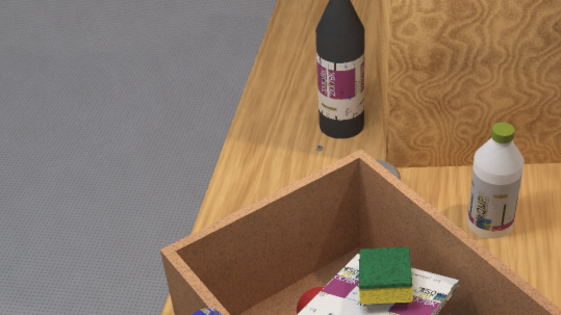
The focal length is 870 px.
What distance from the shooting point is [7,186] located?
2340mm

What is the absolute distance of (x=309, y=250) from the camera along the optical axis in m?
1.172

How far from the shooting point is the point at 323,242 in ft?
3.875

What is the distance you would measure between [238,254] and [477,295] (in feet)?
0.982

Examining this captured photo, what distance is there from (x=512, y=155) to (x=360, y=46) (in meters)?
0.310

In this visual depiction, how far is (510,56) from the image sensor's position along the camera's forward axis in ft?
4.026

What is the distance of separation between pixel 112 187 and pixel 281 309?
48.87 inches

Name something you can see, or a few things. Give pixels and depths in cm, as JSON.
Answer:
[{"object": "bottle", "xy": [340, 59], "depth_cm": 133.2}]

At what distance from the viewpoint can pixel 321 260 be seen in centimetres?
120.0

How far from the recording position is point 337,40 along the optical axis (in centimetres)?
131.2

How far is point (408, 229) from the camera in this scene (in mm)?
1097

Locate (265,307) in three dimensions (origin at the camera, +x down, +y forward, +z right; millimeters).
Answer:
(201, 1162, -19)

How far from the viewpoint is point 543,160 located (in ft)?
4.430

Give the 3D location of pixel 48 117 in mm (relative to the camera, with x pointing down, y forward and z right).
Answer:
(-114, 2564, -670)
